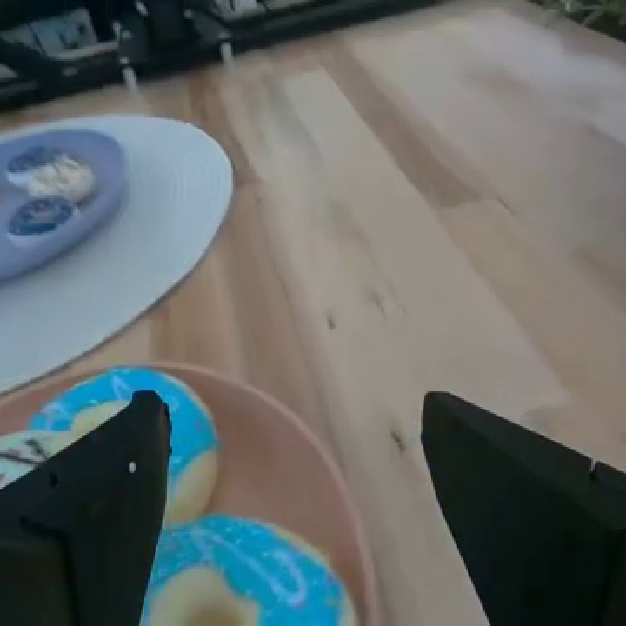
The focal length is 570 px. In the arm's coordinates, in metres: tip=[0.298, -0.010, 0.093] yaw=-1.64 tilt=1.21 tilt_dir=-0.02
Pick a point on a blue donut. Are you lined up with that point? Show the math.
Blue donut: at (239, 572)
Spot straight below the gripper: (319, 576)
Offset right in the picture ≈ -0.022 m
Offset up in the picture ≈ 0.002 m
Picture right, in the arm's axes = (cos(yaw), sin(yaw)) = (cos(-1.64), sin(-1.64)) = (-0.069, -0.998)
Picture up, in the arm's axes = (-sin(yaw), cos(yaw)) = (0.998, -0.069)
Move = offset right × picture right + offset up × picture up = -0.022 × (-0.069, -0.998) + 0.002 × (0.998, -0.069) = (0.004, 0.022) m
Target = tip + move = (0.298, -0.010) + (0.004, 0.022) = (0.302, 0.012) m
Distance to move = √(0.004² + 0.022²) = 0.022 m
Lined up (within 0.02 m)? 0.022 ≥ 0.02, so no
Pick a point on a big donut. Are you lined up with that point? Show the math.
Big donut: at (96, 399)
Spot straight below the gripper: (319, 576)
Offset right in the picture ≈ -0.080 m
Offset up in the picture ≈ 0.077 m
Picture right, in the arm's axes = (cos(yaw), sin(yaw)) = (cos(-1.64), sin(-1.64)) = (-0.069, -0.998)
Picture up, in the arm's axes = (-sin(yaw), cos(yaw)) = (0.998, -0.069)
Move = offset right × picture right + offset up × picture up = -0.080 × (-0.069, -0.998) + 0.077 × (0.998, -0.069) = (0.082, 0.075) m
Target = tip + move = (0.298, -0.010) + (0.082, 0.075) = (0.380, 0.065) m
Distance to move = √(0.082² + 0.075²) = 0.111 m
Lined up (within 0.02 m)? 0.111 ≥ 0.02, so no
